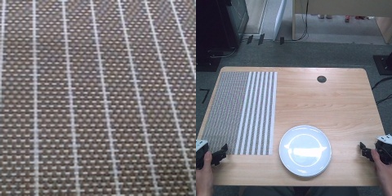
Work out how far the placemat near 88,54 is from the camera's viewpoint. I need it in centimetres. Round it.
13cm

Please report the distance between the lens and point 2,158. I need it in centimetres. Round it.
10cm

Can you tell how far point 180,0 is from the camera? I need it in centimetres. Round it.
16cm

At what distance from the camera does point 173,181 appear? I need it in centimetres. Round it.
11cm

